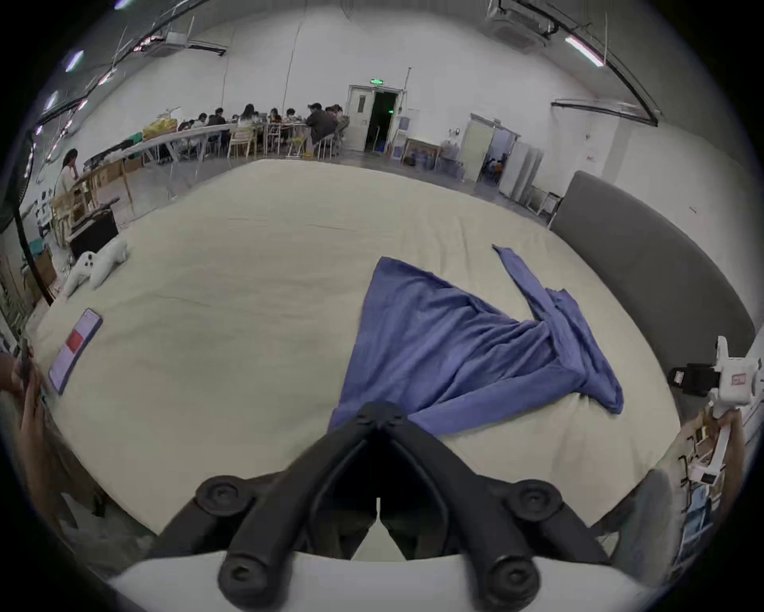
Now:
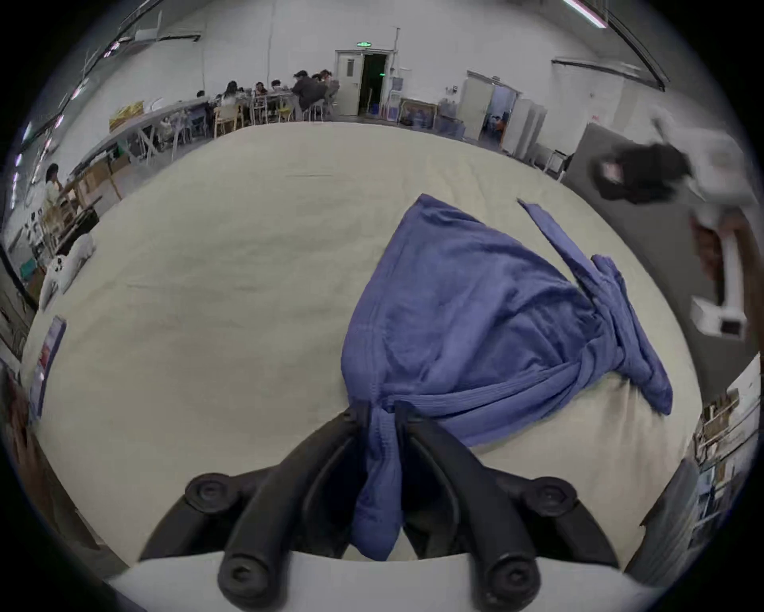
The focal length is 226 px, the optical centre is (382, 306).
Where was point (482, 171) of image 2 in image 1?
[462, 227]
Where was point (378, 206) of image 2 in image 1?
[370, 264]
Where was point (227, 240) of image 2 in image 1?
[263, 279]
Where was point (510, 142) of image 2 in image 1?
[507, 184]
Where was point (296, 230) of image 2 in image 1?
[313, 278]
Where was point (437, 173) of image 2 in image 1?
[421, 232]
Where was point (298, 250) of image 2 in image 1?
[314, 293]
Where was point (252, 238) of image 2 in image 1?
[282, 281]
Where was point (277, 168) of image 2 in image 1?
[295, 219]
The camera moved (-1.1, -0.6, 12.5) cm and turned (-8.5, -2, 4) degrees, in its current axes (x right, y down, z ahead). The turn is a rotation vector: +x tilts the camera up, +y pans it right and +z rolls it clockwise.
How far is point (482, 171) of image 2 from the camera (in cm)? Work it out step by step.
In image 1: (462, 227)
Lens distortion: too large to triangulate
Depth by eye ≈ 53.3 cm
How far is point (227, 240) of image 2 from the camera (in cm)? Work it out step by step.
In image 1: (263, 279)
Lens distortion: too large to triangulate
Depth by eye ≈ 21.7 cm
